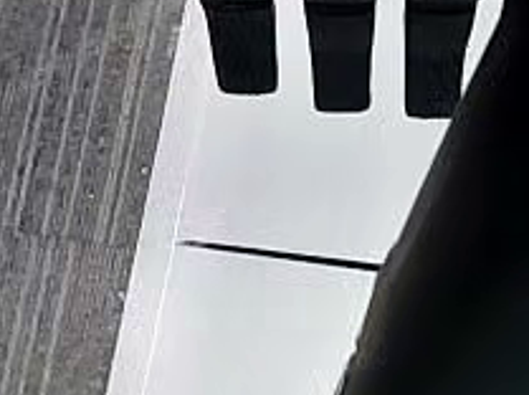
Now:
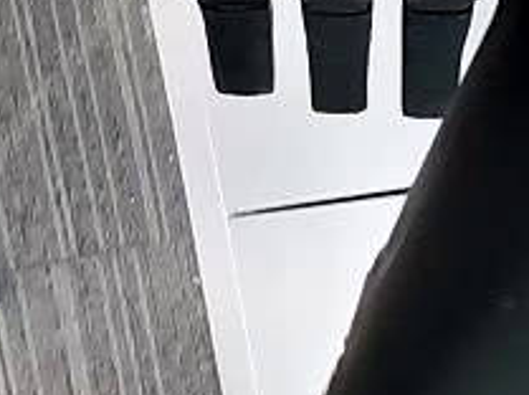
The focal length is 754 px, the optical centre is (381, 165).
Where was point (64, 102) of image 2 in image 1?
[66, 83]
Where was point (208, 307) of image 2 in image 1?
[122, 326]
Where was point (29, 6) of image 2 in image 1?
out of view
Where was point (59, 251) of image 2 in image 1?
[2, 218]
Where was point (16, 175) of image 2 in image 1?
out of view
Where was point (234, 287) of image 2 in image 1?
[156, 313]
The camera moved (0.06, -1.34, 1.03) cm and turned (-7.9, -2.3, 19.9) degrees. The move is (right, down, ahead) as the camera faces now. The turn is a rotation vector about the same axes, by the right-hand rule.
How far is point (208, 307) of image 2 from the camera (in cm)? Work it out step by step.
In image 1: (122, 326)
Lens distortion: small
Without the rotation = (122, 326) rotated by (7.9, 2.3, -19.9) degrees = (211, 290)
Parallax in y = 290 - 307 = -17 px
Pixels from centre = 290 - 165 = 125 px
Depth = (focal length × move down - pixels from centre × move ahead) / parallax = (754 × (-1.34) - 125 × 1.03) / (-17) = (-1010.36 - 128.75) / (-17) = -1139.11 / (-17) = 67.0 cm
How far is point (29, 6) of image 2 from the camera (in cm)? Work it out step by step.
In image 1: out of view, so can't triangulate
Estimated depth ≈ 62.0 cm
